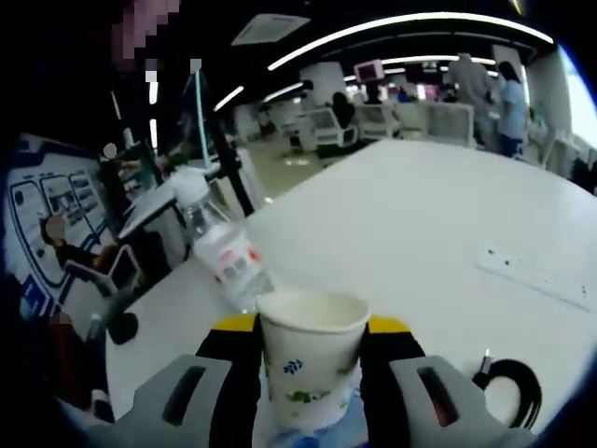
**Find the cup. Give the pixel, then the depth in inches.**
<311, 359>, 2.8 in

